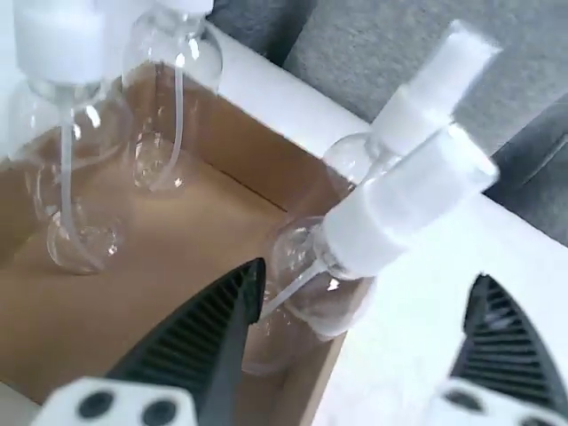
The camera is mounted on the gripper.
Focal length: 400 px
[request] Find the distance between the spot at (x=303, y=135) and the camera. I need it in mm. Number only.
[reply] 327
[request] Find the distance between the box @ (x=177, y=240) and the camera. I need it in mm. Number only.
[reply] 234
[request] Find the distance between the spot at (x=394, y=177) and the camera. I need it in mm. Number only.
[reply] 106
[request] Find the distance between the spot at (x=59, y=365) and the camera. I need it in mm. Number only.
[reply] 180
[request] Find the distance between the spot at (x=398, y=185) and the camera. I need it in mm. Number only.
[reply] 105
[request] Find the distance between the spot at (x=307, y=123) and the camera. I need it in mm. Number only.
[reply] 338
